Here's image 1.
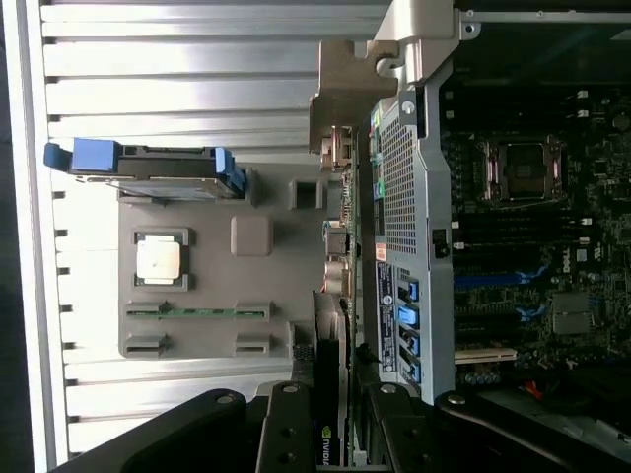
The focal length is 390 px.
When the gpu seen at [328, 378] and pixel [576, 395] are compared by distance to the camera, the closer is the gpu seen at [328, 378].
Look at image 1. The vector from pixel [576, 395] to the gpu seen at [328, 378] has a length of 36.5 cm.
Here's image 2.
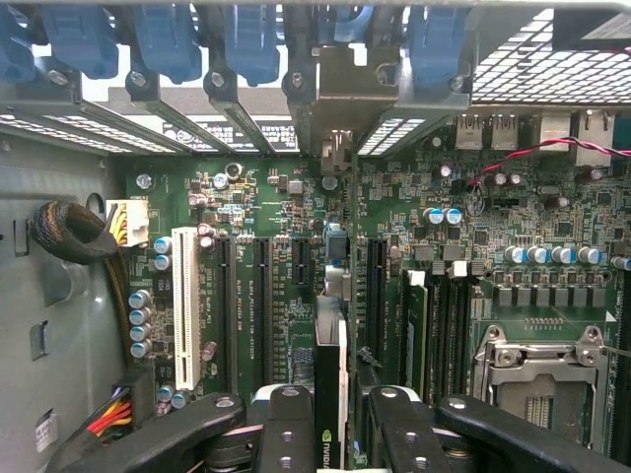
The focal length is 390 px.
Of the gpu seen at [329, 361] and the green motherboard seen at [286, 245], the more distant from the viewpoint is the green motherboard.
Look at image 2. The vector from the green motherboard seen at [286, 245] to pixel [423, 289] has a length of 7.5 cm.
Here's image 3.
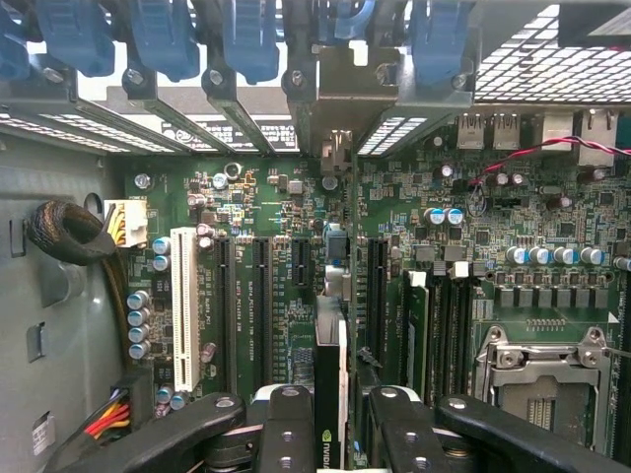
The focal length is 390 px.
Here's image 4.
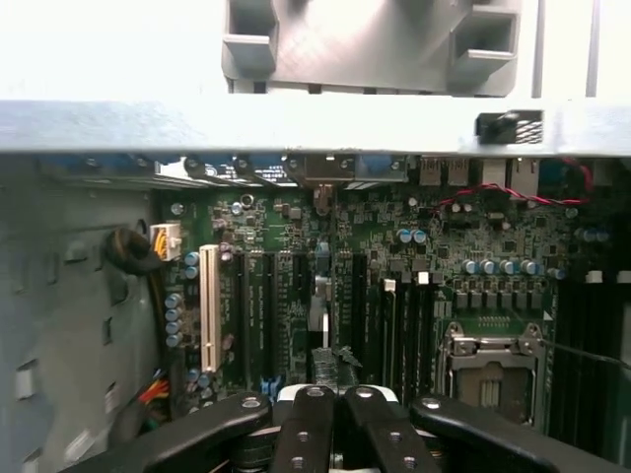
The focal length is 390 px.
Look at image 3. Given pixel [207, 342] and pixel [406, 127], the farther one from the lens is pixel [207, 342].
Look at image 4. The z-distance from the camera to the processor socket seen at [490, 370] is 27.2 cm.
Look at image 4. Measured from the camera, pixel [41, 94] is 27.2 cm away.
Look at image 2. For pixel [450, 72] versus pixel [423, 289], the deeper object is pixel [423, 289].
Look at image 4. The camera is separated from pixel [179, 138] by 11.5 cm.
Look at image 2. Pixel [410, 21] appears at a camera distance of 8.7 cm.
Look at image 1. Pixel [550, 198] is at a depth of 41.9 cm.
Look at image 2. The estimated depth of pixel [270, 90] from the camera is 9.9 cm.
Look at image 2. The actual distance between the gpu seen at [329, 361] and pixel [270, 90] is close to 8.7 cm.
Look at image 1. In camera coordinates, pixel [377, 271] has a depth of 41.5 cm.
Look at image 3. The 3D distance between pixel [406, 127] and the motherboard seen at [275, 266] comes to 11.2 cm.
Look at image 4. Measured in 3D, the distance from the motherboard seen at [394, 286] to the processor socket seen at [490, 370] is 9.5 cm.
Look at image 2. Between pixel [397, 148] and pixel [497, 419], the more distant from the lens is pixel [397, 148].
